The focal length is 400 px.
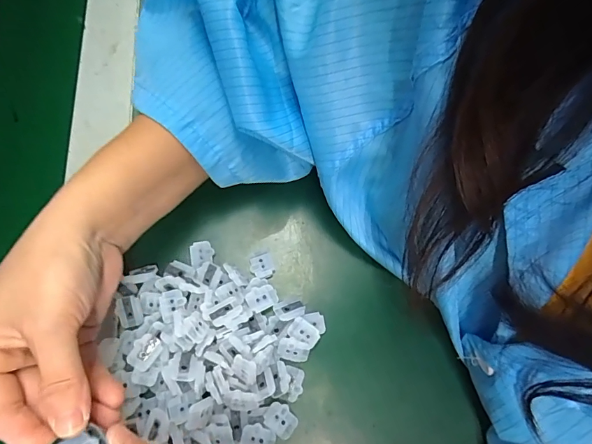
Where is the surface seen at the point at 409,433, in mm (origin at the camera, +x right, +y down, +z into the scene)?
(76, 142, 269)

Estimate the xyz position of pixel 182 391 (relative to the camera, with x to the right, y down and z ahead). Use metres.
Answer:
(-0.070, 0.104, 0.251)

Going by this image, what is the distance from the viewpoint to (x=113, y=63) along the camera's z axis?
0.371 meters

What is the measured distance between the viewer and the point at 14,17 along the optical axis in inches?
32.65

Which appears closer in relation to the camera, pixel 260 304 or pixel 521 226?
pixel 521 226

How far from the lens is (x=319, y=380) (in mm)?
280

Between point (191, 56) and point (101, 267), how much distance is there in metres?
0.145

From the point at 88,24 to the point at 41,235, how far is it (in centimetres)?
26.2

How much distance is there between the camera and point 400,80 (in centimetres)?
22.9

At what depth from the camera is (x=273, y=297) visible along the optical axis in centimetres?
29.3

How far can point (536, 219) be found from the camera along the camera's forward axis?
19.6 cm

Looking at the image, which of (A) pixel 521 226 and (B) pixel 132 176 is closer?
(A) pixel 521 226

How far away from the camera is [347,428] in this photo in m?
0.268

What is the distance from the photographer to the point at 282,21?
244mm

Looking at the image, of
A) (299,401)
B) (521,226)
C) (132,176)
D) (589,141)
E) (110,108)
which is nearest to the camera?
(589,141)

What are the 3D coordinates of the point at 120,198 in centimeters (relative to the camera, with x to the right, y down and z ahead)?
(-10.2, -1.4, 23.7)

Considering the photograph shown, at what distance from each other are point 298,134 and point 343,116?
0.035 m

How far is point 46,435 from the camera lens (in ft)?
0.663

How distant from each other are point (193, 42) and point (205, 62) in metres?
0.017

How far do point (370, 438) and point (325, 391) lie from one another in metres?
0.041

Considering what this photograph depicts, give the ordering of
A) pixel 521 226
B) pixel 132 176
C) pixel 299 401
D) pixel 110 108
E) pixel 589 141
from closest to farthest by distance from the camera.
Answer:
pixel 589 141, pixel 521 226, pixel 132 176, pixel 299 401, pixel 110 108

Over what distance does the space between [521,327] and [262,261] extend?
0.176 metres

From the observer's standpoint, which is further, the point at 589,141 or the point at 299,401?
the point at 299,401
